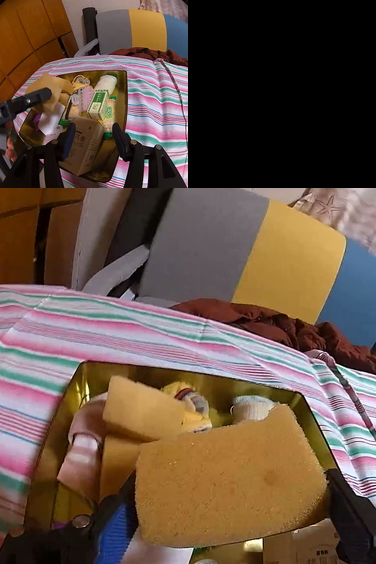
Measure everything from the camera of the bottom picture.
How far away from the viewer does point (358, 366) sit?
Somewhere near 25.1 inches.
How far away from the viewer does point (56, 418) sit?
Somewhere near 7.5 inches.
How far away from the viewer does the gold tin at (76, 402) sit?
Somewhere near 9.3 inches.
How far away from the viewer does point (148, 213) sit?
Somewhere near 34.6 inches.
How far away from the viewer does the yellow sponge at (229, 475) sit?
Somewhere near 3.6 inches.
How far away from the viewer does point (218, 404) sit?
Somewhere near 11.6 inches.
